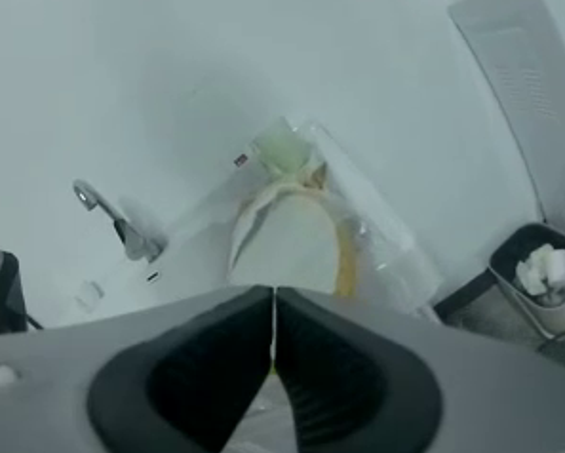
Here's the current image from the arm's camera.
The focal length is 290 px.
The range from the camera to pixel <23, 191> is 69.0 cm.
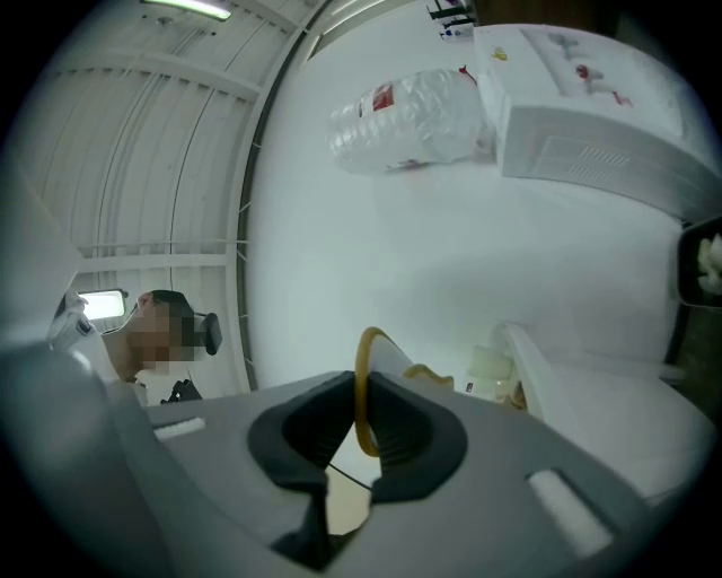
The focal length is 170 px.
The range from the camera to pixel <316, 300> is 81.2 cm.
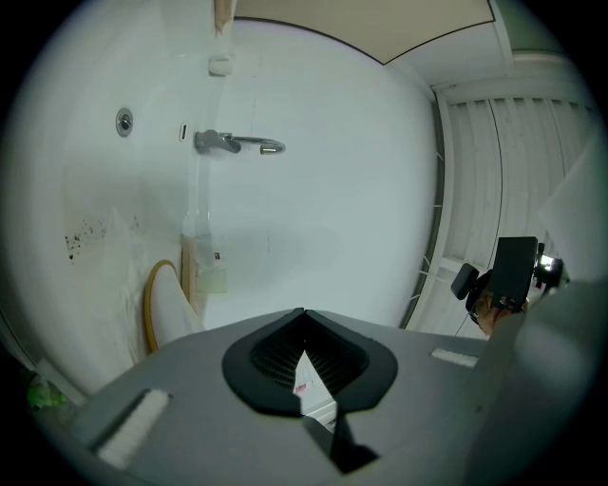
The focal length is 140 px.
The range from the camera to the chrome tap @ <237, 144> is 31.5 cm.
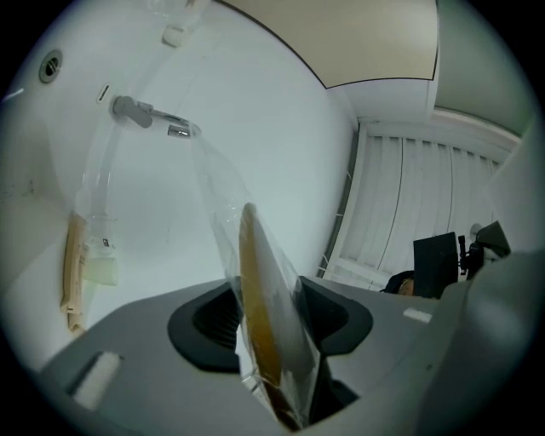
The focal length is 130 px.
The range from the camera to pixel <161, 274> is 36.2 cm.
